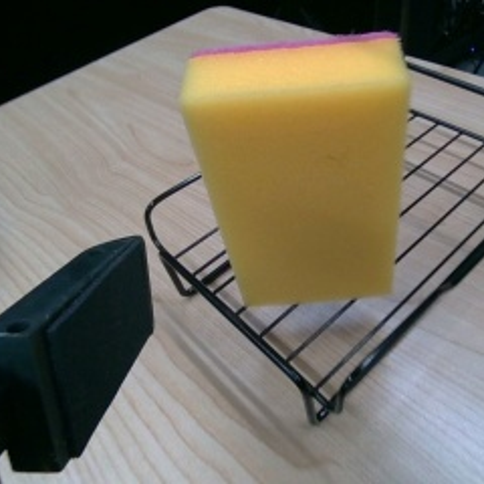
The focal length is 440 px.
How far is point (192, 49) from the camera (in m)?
0.490
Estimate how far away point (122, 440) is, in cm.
20.6
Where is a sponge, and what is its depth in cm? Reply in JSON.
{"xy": [295, 105], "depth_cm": 13.0}
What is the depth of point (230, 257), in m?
0.179
